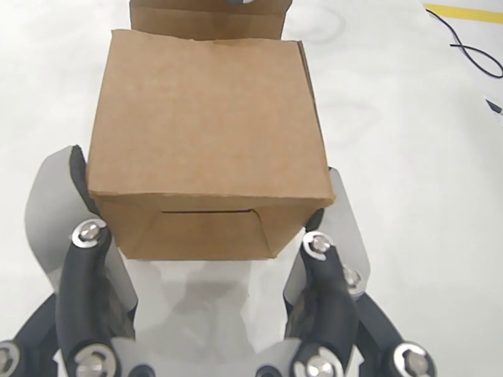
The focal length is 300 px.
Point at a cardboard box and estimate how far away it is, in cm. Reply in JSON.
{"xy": [208, 129], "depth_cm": 10.5}
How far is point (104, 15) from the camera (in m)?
0.269
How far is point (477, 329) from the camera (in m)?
0.153
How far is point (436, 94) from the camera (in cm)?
24.8
